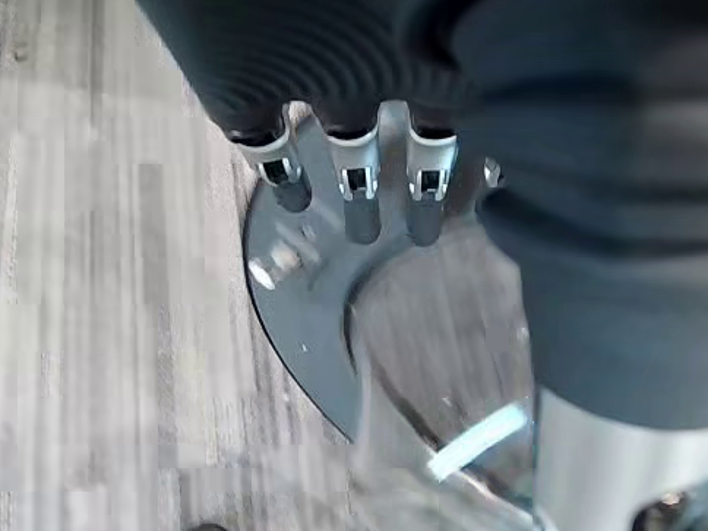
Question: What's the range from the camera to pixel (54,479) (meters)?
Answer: 0.489

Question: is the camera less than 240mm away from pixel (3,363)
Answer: No

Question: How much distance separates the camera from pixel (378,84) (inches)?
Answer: 3.1

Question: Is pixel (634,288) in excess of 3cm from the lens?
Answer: Yes

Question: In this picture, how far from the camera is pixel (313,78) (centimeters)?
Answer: 8.3

